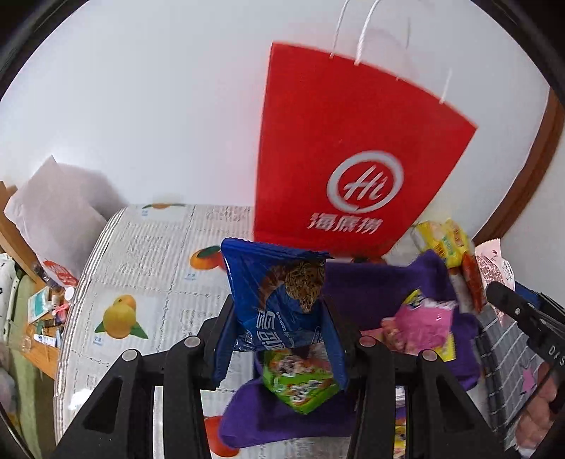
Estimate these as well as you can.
camera to the blue packet near column 273, row 300 distance pls
Use mm.
Answer: The blue packet near column 273, row 300 lies at roughly 98 millimeters from the camera.
camera to the point at column 304, row 116 distance pls
Use mm.
Answer: The point at column 304, row 116 lies at roughly 150 millimeters from the camera.
camera to the point at column 416, row 108 distance pls
Use mm.
Answer: The point at column 416, row 108 lies at roughly 131 millimeters from the camera.
camera to the point at column 234, row 183 distance pls
Use mm.
Answer: The point at column 234, row 183 lies at roughly 348 millimeters from the camera.
camera to the point at column 129, row 308 distance pls
Use mm.
Answer: The point at column 129, row 308 lies at roughly 230 millimeters from the camera.
camera to the point at column 141, row 87 distance pls
Use mm.
Answer: The point at column 141, row 87 lies at roughly 198 millimeters from the camera.
